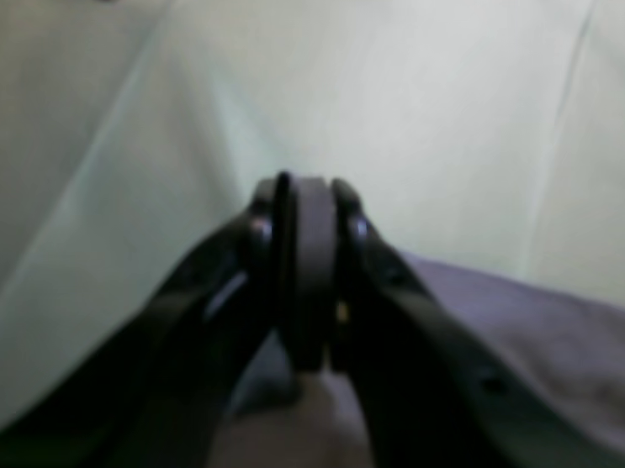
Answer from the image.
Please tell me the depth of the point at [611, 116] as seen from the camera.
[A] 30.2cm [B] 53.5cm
[A]
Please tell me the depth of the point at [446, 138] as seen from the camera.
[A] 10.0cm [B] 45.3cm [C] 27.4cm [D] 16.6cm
[C]
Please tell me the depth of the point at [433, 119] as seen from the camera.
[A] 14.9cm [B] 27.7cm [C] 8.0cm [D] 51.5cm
[B]
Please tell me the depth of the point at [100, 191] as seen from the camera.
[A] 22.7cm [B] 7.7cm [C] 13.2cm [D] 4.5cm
[A]
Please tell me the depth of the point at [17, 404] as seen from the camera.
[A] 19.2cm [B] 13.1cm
[A]
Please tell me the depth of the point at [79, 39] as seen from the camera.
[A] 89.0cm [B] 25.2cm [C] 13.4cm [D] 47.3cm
[B]
